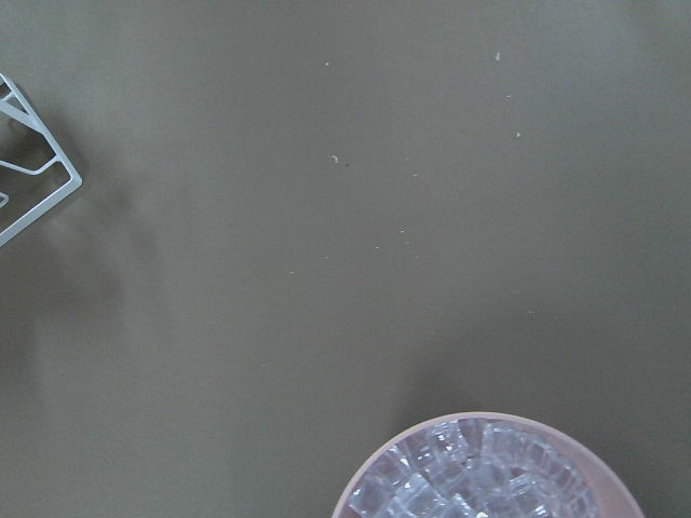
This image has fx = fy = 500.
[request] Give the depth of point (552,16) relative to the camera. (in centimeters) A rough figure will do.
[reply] 43 cm
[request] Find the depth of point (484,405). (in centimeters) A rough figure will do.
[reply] 40 cm
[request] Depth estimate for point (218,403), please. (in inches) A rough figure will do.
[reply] 16 in
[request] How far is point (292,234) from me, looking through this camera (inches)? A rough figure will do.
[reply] 17 in
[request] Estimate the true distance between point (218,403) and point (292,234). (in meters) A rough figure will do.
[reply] 0.15 m
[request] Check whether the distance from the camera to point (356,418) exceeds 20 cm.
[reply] yes
